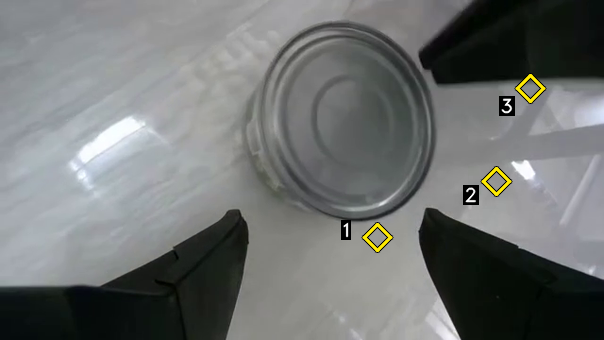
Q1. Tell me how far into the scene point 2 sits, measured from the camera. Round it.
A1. 20 centimetres.

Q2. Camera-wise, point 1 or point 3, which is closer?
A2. Point 1.

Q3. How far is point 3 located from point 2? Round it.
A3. 8 centimetres.

